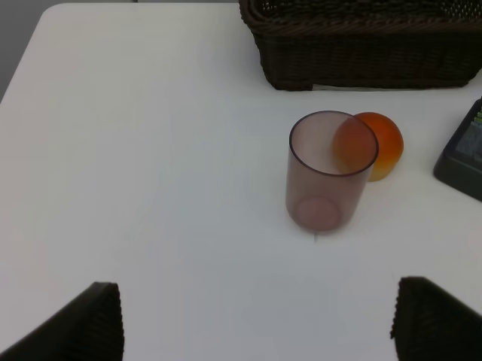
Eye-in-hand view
What depth does the camera see the dark basket at [420, 44] at in mm? Return JSON.

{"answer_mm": 461}

What depth does the camera see the mauve cup at [334, 147] at in mm? Return JSON.

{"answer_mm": 406}

Would you mind estimating how wide the mauve cup at [334, 147] is in mm? Return JSON.

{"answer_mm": 64}

What is the longest measurement of the mauve cup at [334, 147] in mm? Return JSON.

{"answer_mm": 105}

